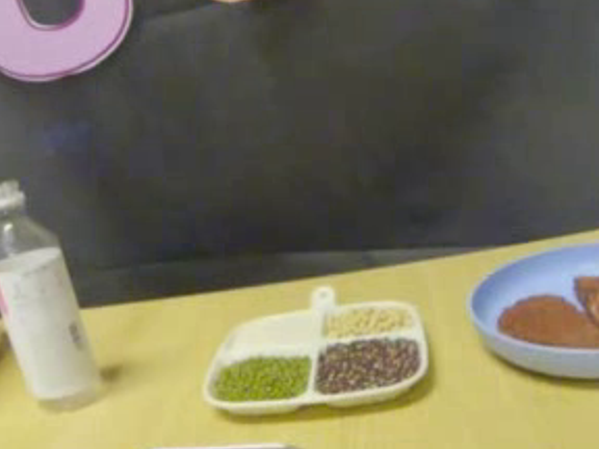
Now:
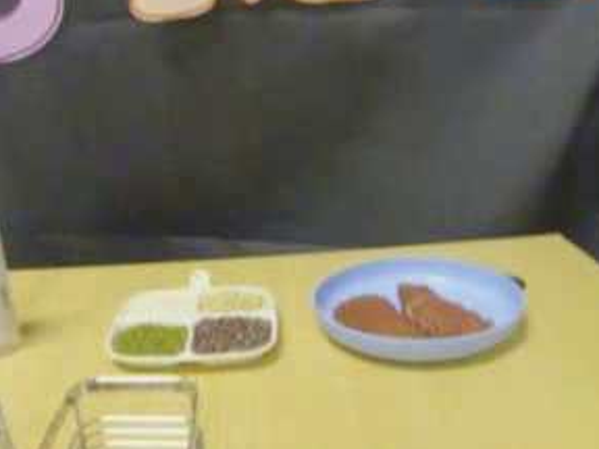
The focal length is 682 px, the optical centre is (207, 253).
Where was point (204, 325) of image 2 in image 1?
[331, 353]
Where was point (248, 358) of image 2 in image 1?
[391, 393]
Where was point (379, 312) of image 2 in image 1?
[557, 317]
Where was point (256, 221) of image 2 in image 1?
[389, 224]
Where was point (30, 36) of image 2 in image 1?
[101, 39]
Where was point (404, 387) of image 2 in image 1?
out of view
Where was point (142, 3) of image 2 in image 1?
out of view
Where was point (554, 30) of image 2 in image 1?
out of view
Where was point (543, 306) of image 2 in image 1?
out of view
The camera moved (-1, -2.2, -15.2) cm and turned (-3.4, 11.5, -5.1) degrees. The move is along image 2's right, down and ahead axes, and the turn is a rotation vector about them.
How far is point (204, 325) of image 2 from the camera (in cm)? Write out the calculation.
In image 1: (331, 353)
Lens distortion: too large to triangulate
Depth ≈ 64.7 cm
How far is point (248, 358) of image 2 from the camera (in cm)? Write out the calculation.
In image 1: (391, 393)
Lens distortion: too large to triangulate
Depth ≈ 59.3 cm
